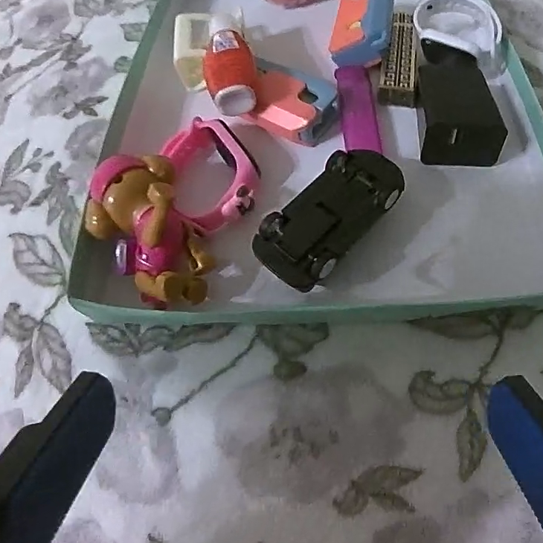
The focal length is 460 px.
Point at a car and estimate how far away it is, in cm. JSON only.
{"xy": [303, 240], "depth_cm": 18.9}
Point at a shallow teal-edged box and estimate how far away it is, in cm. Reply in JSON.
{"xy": [465, 240], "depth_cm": 21.0}
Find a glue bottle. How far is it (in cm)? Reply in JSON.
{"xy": [229, 66], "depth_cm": 22.4}
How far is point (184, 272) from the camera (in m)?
0.19
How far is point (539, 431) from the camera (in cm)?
8.0
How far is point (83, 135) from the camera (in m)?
0.28
